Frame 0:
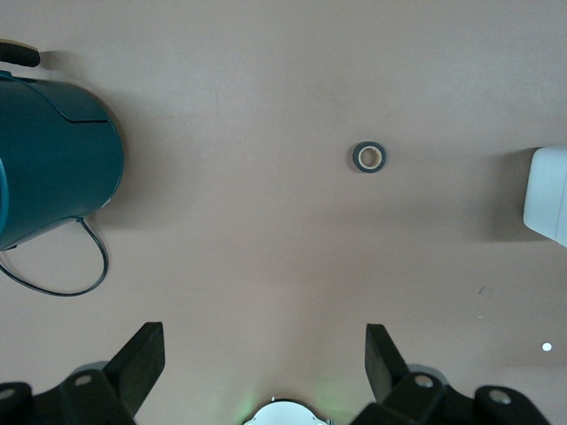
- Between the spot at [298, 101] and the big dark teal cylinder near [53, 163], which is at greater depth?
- The spot at [298, 101].
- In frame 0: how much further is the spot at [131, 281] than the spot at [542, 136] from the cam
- About 10.0 cm.
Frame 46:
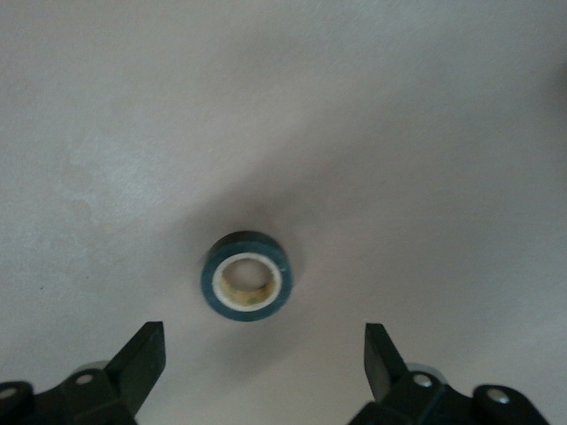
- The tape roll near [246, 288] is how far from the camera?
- About 21.9 cm.
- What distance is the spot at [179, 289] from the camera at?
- About 21.5 cm.
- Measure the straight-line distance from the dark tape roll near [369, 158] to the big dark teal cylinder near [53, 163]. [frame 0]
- About 46.4 cm.
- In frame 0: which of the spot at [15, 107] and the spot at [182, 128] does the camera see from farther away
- The spot at [182, 128].
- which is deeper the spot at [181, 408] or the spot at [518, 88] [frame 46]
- The spot at [181, 408].
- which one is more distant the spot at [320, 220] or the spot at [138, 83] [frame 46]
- The spot at [320, 220].
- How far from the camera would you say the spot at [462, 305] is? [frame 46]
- About 23.8 cm.
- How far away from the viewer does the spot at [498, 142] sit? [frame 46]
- About 20.8 cm.
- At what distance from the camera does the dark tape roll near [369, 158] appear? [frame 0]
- About 58.8 cm.
